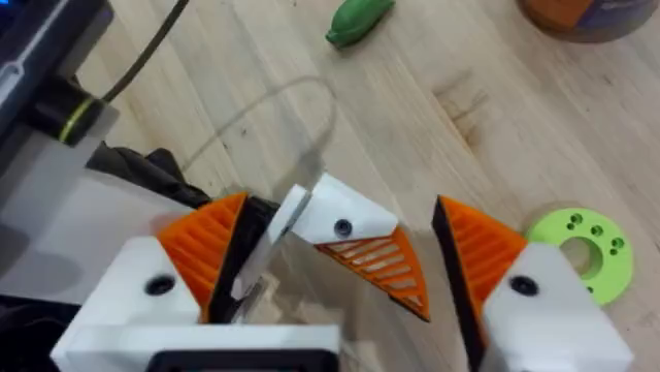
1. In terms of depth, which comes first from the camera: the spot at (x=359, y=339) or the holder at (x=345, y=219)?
The nearer one is the holder at (x=345, y=219).
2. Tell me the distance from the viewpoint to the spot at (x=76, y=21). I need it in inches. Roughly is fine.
I'd say 5in.
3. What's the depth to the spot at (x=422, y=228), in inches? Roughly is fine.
I'd estimate 15in.
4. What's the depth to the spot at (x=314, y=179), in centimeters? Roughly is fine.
Its depth is about 41cm.
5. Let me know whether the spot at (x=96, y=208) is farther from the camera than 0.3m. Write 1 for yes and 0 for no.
0
